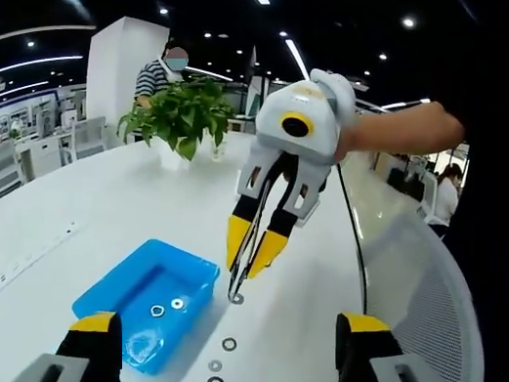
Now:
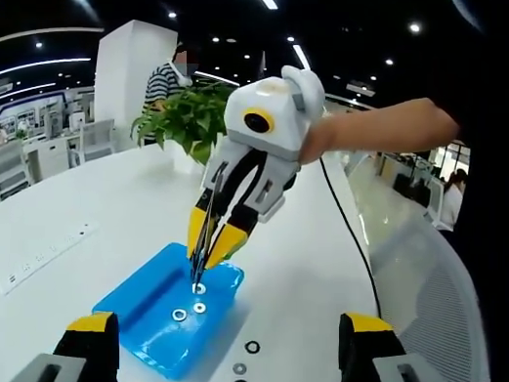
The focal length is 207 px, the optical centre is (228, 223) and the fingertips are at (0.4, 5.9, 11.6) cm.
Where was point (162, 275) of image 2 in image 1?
[142, 271]
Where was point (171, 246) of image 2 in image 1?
[150, 242]
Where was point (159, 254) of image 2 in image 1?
[138, 250]
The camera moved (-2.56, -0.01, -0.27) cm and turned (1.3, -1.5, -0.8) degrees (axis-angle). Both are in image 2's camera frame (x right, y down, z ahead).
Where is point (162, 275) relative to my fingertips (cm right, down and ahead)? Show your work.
Match in image 1: (142, 271)
Lens distortion: too large to triangulate
Depth by eye ≈ 29.5 cm
Right of the camera ≈ -9.9 cm
Down from the camera ≈ 7.8 cm
Offset = (right, down, depth) - fingertips = (-9.9, 7.8, 29.5) - (0.4, 5.9, 11.6) = (-10.3, 1.9, 17.9) cm
Between the fingers? no
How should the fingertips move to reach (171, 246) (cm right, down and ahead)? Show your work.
Match in image 1: (150, 242)
Lens distortion: too large to triangulate
Depth by eye ≈ 30.2 cm
Right of the camera ≈ -8.5 cm
Down from the camera ≈ 3.5 cm
Offset = (right, down, depth) - fingertips = (-8.5, 3.5, 30.2) - (0.4, 5.9, 11.6) = (-8.9, -2.4, 18.6) cm
Between the fingers? no
